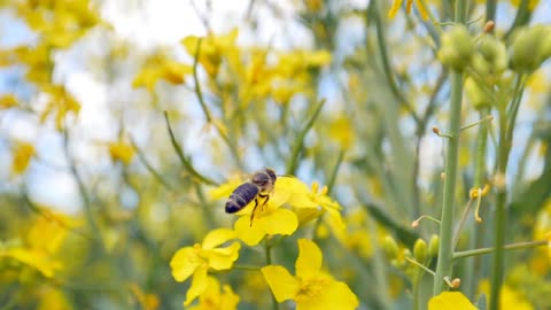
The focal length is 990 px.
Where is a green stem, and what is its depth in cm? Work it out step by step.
Pixel: (449, 185)
Endpoints: (437, 293), (460, 1)
Apparent span = √((460 - 437)² + (293 - 1)²) = 293 px
True span ≈ 5.3 cm
Depth = focal length × true span / apparent span = 990 × 5.3 / 293 = 17.9 cm
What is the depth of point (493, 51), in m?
0.162
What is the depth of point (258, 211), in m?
0.205
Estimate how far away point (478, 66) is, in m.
0.165
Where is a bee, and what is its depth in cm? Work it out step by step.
Pixel: (253, 192)
Endpoints: (226, 212), (274, 173)
Apparent span = √((274 - 226)² + (212 - 173)²) = 62 px
True span ≈ 1.3 cm
Depth = focal length × true span / apparent span = 990 × 1.3 / 62 = 20.8 cm
